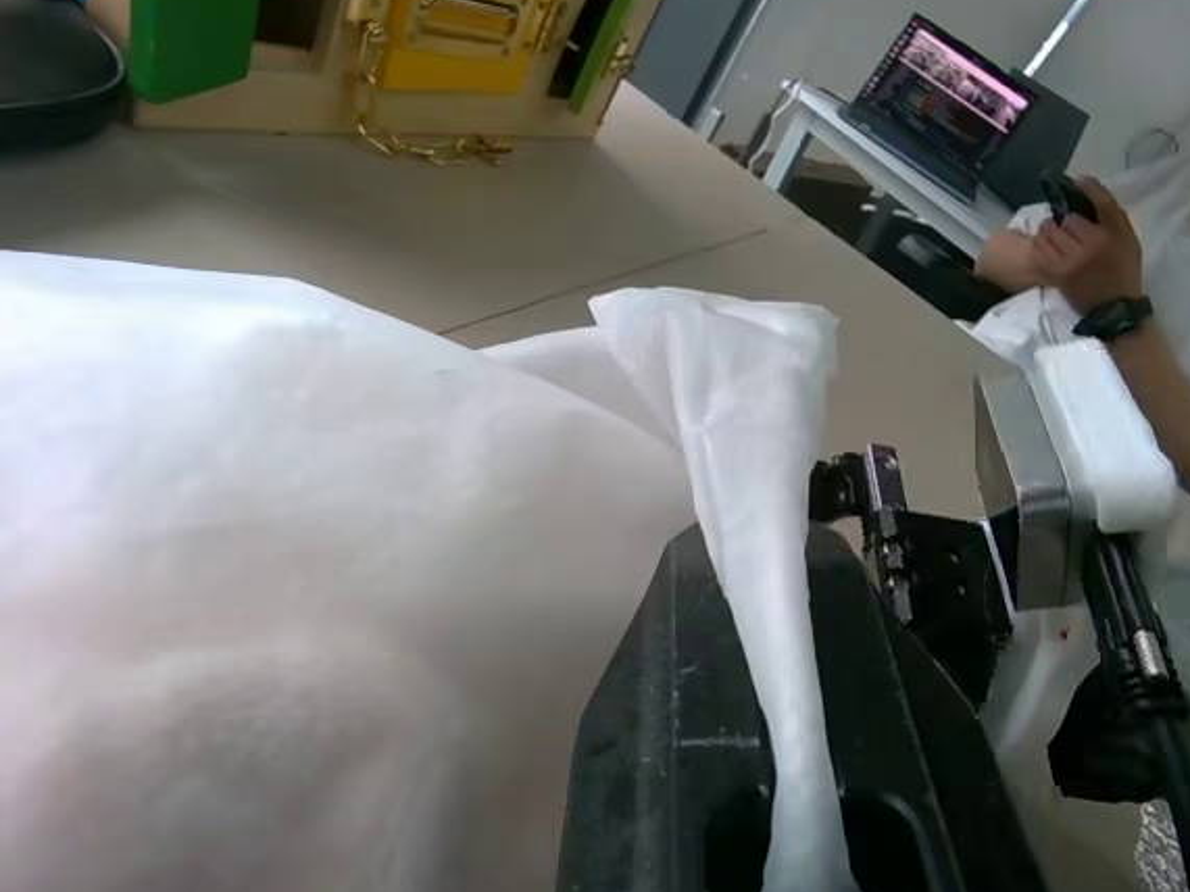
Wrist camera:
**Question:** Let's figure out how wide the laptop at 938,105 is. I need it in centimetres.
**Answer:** I'd say 23.1cm.

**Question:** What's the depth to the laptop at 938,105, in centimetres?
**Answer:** 128.3cm, roughly.

